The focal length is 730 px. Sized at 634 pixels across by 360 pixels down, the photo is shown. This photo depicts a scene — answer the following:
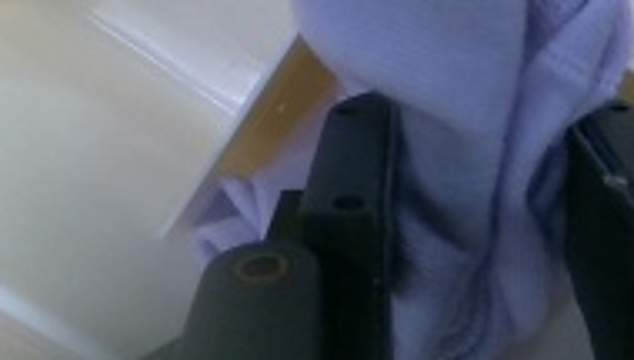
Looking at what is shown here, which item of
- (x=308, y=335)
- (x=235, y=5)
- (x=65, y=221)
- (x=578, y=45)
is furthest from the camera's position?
(x=235, y=5)

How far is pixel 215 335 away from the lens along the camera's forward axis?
64 mm

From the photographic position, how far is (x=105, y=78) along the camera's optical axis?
14.8 cm

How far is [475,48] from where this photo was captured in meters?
0.086

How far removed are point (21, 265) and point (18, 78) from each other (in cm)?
4.7

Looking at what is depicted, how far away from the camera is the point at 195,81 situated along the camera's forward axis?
0.160m

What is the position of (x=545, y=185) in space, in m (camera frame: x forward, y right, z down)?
(0.091, 0.030, 0.001)

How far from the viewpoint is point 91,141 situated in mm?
129

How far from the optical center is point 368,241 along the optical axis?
0.074 metres

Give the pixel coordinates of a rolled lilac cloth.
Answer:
[465, 41]

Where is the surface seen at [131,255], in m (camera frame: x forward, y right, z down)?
(0.112, -0.026, 0.011)

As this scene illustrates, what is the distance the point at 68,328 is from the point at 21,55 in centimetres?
6.6

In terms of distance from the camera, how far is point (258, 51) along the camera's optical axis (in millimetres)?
157

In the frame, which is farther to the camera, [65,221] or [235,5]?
[235,5]

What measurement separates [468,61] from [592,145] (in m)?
0.018

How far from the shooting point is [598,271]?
0.080m

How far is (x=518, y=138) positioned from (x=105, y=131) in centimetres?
7.6
